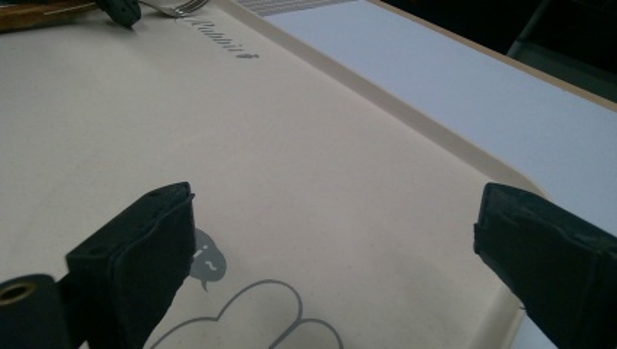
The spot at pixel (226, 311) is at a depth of 12.3 cm.
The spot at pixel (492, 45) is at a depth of 148.4 cm.
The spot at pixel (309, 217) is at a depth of 16.3 cm.
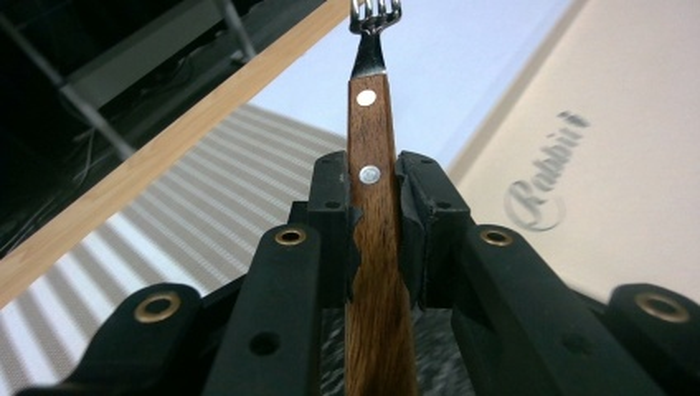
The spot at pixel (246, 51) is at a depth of 176.0 cm.
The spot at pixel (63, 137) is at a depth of 131.0 cm.
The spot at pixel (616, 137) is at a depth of 22.3 cm.
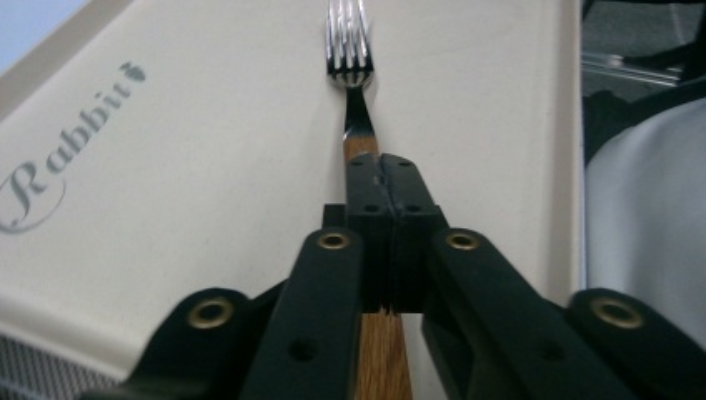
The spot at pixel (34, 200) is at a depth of 15.1 cm.
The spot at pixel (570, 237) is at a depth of 13.0 cm.
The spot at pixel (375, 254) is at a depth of 8.4 cm.
